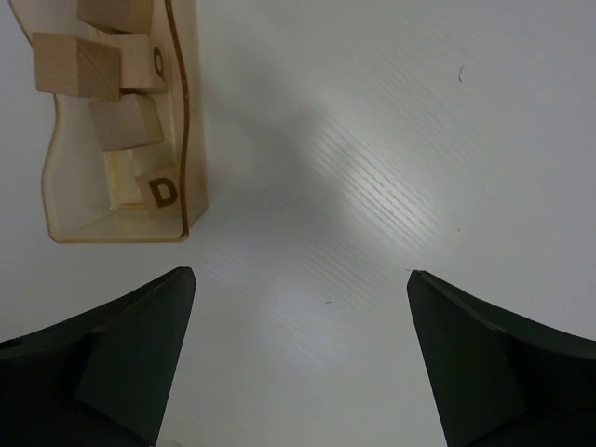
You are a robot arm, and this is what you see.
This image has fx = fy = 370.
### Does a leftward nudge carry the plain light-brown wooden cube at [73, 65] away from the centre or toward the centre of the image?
away from the centre

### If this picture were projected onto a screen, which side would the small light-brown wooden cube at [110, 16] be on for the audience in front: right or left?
left

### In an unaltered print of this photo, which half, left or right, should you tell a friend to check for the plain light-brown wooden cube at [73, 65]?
left

